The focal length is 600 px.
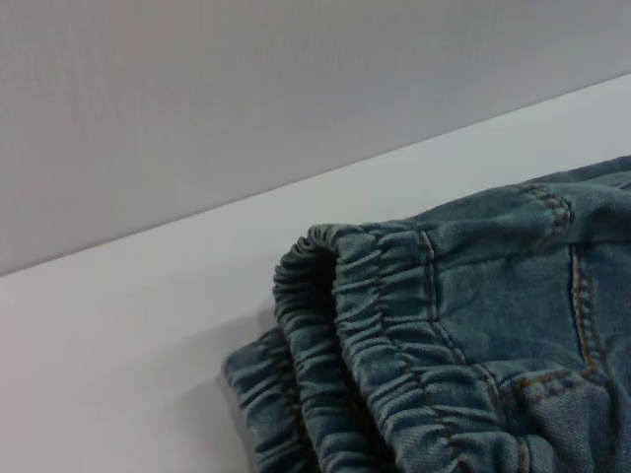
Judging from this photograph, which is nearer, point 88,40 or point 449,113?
point 88,40

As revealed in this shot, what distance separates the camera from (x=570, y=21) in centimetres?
38.9

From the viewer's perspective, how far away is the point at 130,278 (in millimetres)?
347

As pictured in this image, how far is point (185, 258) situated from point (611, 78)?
13.45 inches

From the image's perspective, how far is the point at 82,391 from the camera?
0.307m

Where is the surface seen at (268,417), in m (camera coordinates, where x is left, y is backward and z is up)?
(0.019, -0.278, -0.082)

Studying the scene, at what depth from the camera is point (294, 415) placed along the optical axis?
0.278m

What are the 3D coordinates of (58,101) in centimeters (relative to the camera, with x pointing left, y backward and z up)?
(11.8, -28.5, 6.5)

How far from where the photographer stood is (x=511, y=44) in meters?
0.385

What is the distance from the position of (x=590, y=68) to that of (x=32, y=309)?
400 millimetres

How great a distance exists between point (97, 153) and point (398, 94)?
18.3cm

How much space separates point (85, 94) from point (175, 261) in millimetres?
109

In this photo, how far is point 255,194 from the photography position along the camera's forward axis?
0.389 metres

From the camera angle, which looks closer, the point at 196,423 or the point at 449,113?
the point at 196,423

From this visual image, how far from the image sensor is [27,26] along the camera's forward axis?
0.254 metres

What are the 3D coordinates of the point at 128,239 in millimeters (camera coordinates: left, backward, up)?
(108, -362, 0)

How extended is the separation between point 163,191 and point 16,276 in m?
0.095

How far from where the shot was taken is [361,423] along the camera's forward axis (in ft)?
0.843

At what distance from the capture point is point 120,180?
33.6 cm

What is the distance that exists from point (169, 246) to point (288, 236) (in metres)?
0.072
